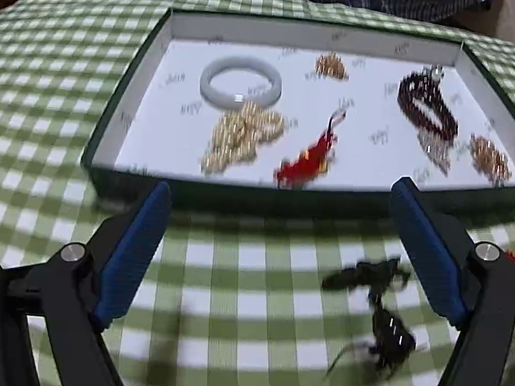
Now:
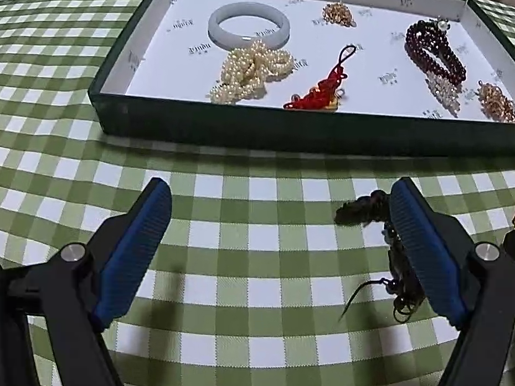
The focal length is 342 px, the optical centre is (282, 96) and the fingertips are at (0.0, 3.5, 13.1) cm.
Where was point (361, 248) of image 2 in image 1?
[345, 314]
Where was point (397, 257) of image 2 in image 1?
[380, 321]
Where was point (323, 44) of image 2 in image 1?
[315, 100]
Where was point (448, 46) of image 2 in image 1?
[441, 99]
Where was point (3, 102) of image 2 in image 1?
out of view
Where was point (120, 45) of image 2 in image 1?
[113, 103]
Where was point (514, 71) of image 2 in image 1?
[507, 120]
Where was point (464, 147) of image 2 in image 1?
[453, 208]
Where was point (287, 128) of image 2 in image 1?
[277, 195]
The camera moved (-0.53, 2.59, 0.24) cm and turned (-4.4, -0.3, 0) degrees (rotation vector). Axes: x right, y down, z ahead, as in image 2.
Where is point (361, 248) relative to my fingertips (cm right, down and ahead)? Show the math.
In image 1: (345, 314)
Lens distortion: too large to triangulate
Estimated depth ≈ 15.6 cm
Right of the camera ≈ 4.0 cm
Down from the camera ≈ 7.6 cm
Offset = (right, down, depth) - fingertips = (4.0, 7.6, 15.6) - (0.0, 3.5, 13.1) = (4.0, 4.1, 2.5) cm
Is that point where the fingertips would close? no
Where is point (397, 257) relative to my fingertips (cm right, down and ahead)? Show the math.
In image 1: (380, 321)
Lens distortion: too large to triangulate
Estimated depth ≈ 14.5 cm
Right of the camera ≈ 5.6 cm
Down from the camera ≈ 7.8 cm
Offset = (right, down, depth) - fingertips = (5.6, 7.8, 14.5) - (0.0, 3.5, 13.1) = (5.6, 4.3, 1.4) cm
Is that point where the fingertips would close? no
